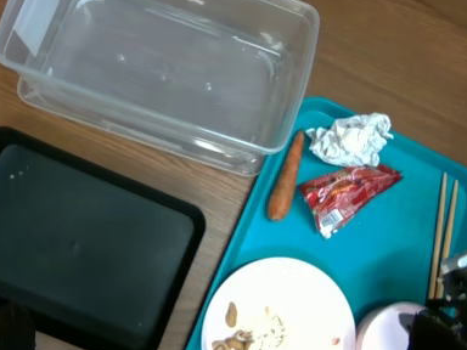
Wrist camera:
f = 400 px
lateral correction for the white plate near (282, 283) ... right
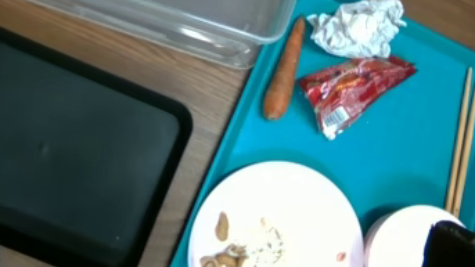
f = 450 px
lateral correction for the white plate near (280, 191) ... right
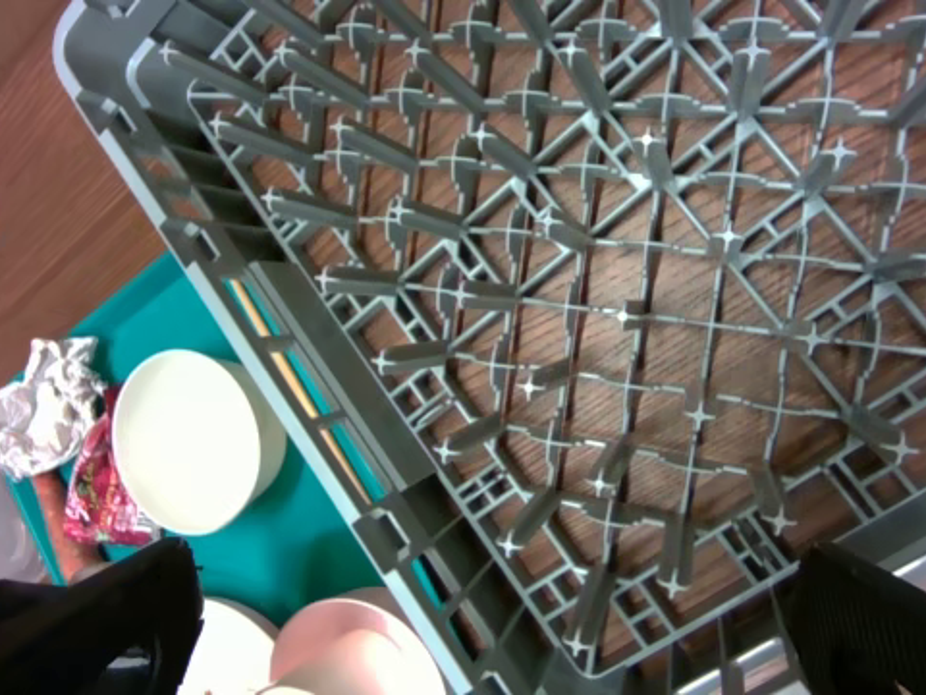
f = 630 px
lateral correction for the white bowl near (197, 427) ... left
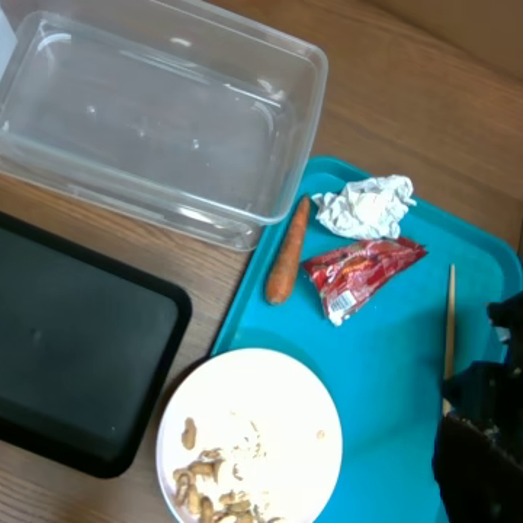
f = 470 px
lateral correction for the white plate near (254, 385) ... right
